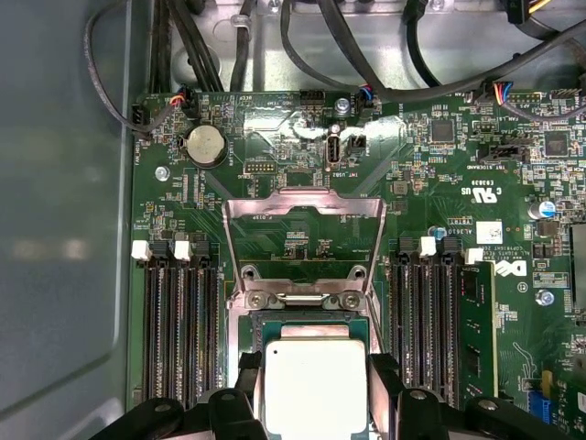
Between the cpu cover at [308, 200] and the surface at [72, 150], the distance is 9.8 centimeters.
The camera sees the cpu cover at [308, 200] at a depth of 13.3 centimeters.
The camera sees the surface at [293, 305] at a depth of 16.3 centimeters.
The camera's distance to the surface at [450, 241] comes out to 16.5 centimeters.
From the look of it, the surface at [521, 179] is 18.4 centimeters from the camera.
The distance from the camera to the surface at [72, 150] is 14.6 centimeters.
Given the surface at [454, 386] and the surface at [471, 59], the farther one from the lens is the surface at [471, 59].
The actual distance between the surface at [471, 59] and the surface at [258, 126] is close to 12.7 centimeters.
